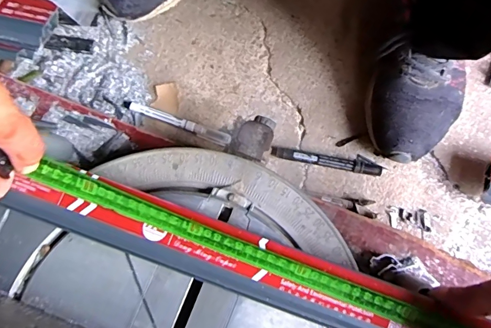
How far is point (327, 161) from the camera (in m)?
0.481
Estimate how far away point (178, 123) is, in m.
0.490
